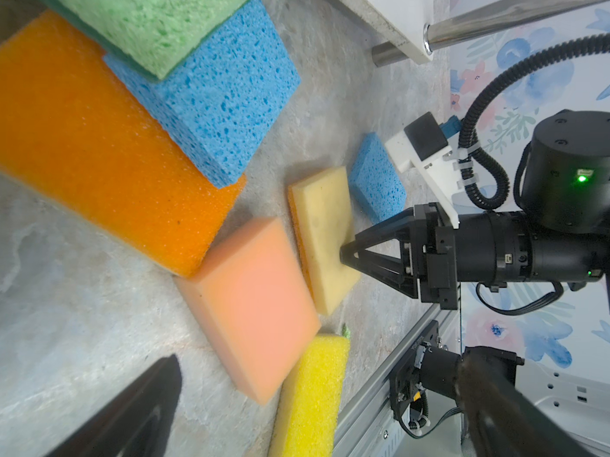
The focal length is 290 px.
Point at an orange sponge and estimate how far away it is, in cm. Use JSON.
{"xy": [40, 112], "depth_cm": 11.5}
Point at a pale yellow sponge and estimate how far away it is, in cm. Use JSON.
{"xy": [313, 386], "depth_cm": 25.4}
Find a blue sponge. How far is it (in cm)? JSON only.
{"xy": [217, 105], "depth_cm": 16.0}
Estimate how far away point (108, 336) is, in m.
0.151
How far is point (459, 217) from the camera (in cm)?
25.6
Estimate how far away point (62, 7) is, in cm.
10.8
